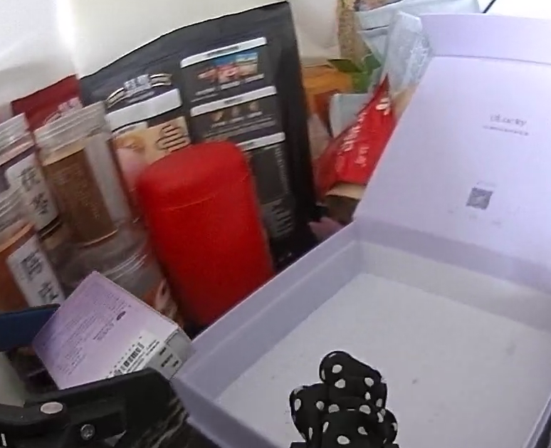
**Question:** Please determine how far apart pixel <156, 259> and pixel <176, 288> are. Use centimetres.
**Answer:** The distance is about 3.7 centimetres.

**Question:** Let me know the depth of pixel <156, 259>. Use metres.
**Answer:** Around 0.363 metres.

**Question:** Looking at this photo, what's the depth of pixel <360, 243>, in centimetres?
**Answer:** 40.8 centimetres from the camera.

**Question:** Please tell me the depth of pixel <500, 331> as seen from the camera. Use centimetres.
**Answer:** About 30.4 centimetres from the camera.

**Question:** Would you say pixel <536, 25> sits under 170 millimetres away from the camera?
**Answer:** No.

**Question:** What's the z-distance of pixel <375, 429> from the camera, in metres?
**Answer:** About 0.105 metres from the camera.

